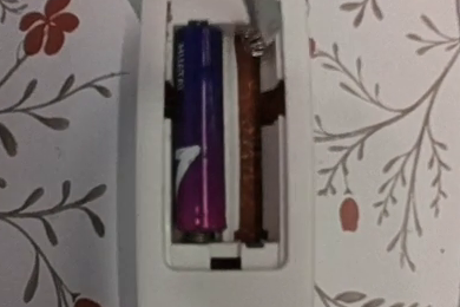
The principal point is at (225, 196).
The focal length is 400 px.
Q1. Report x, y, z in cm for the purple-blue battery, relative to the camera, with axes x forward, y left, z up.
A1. (7.7, 0.5, 2.7)

